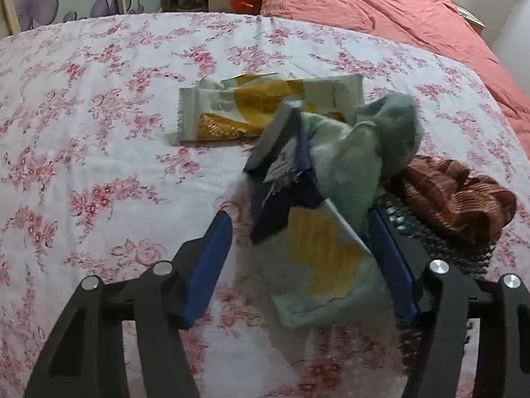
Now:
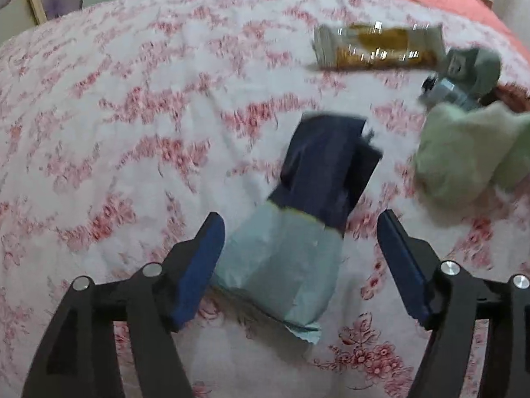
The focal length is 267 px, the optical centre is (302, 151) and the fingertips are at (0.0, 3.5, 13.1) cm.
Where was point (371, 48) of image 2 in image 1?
[248, 111]
